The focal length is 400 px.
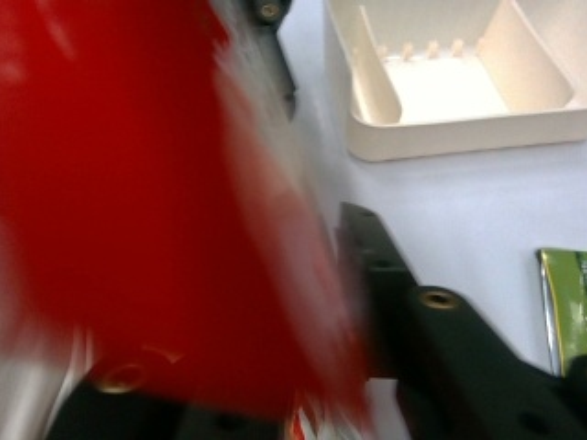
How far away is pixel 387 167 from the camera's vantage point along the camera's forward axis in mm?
328

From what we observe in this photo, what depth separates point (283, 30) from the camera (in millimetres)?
427

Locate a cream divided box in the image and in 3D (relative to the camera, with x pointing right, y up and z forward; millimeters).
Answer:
(465,83), at (163, 130, 380)

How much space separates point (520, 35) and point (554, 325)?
24.2cm

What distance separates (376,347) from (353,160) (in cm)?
27.0

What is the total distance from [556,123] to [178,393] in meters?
0.346

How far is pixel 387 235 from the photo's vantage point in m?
0.091

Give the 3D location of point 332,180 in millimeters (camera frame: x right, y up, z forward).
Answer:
(31, 32, 321)

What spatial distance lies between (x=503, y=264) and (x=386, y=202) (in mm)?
93

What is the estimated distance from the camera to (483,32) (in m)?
0.382

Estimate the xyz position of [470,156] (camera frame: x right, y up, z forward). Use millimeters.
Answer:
(147, 53, 334)

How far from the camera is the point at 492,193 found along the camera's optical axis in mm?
315

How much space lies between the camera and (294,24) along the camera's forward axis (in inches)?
16.99

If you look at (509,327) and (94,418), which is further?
(509,327)

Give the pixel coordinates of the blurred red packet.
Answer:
(109, 184)

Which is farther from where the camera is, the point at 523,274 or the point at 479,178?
the point at 479,178

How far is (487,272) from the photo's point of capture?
279mm

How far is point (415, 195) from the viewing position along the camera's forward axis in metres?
0.314

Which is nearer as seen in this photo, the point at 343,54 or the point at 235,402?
the point at 235,402
